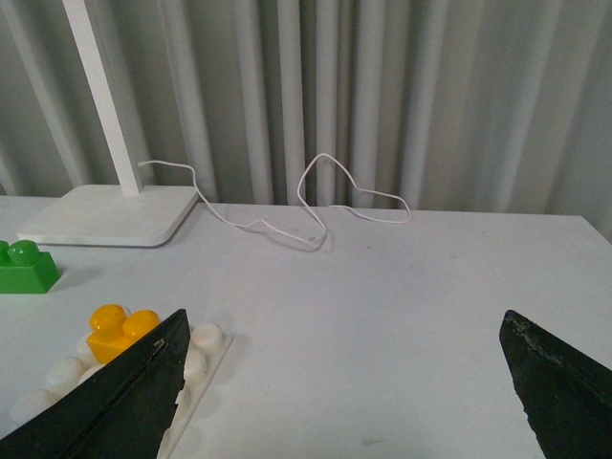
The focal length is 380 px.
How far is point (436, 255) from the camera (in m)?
0.47
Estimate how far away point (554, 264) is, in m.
0.45
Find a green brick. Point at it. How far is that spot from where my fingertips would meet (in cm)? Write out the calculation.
Where the fingertips would meet: pixel (336, 319), depth ≈ 10.0 cm
Green brick: pixel (29, 270), depth ≈ 40.2 cm
Ahead = object depth − fingertip depth = 40.2 − 10.0 = 30.2 cm
Right of the fingertips ≈ -30.4 cm
Down from the fingertips ≈ 1.6 cm
Distance = √(ahead² + right² + down²) = √(30.2² + (-30.4)² + 1.6²) = 42.9 cm
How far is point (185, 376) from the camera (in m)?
0.29
